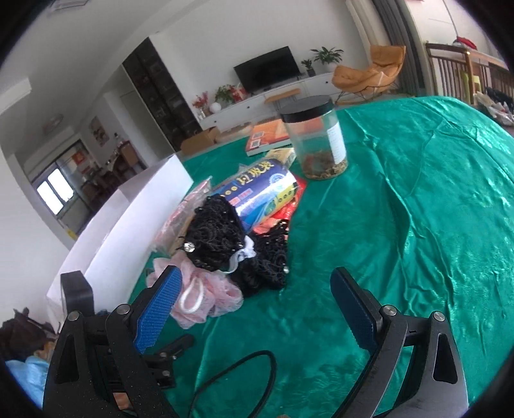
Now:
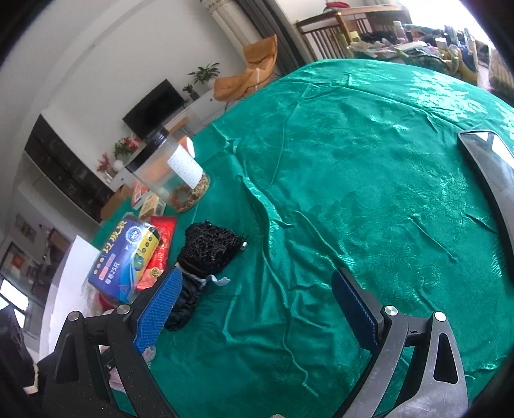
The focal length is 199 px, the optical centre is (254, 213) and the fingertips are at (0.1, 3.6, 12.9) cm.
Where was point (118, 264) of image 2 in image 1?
[252, 201]
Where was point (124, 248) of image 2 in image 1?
[264, 188]
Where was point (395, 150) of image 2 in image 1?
[498, 218]
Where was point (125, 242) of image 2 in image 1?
[267, 184]
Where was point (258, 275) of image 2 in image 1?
[389, 265]
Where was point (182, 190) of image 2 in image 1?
[319, 160]
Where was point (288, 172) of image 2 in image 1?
[424, 192]
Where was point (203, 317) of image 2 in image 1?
[323, 283]
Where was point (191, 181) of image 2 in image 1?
[338, 157]
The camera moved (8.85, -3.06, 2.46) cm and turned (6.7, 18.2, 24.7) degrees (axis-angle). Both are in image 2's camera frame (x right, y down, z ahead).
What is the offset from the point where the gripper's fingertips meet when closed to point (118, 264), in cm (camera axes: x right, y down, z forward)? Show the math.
Same point in image 1: (252, 201)
Lens distortion: too large to triangulate
Estimated depth ≈ 18.4 cm
Right of the camera ≈ -15.7 cm
Down from the camera ≈ 5.9 cm
From the fingertips = (right, down, depth) - fingertips = (-15.7, 5.9, 18.4) - (0.1, 3.6, 12.9) = (-15.8, 2.3, 5.5) cm
Between the fingers? no
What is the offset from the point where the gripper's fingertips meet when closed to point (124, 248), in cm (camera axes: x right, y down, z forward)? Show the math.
Same point in image 1: (264, 188)
Lens distortion: too large to triangulate
Estimated depth ≈ 19.7 cm
Right of the camera ≈ -15.4 cm
Down from the camera ≈ 4.1 cm
From the fingertips = (right, down, depth) - fingertips = (-15.4, 4.1, 19.7) - (0.1, 3.6, 12.9) = (-15.5, 0.5, 6.8) cm
Between the fingers? no
